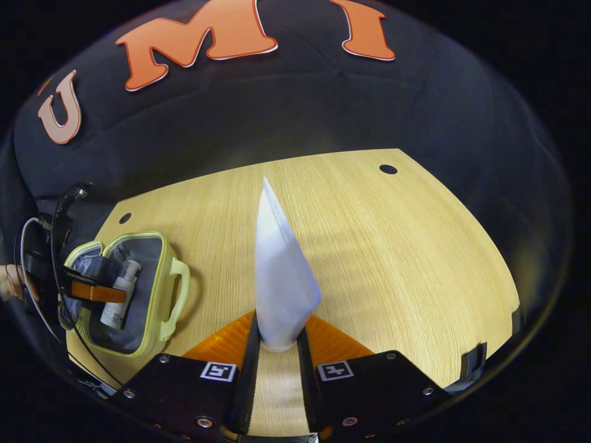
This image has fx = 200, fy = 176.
point (209, 188) camera distance: 21 inches.
point (168, 264) camera distance: 11 inches.
point (324, 248) camera distance: 14 inches.
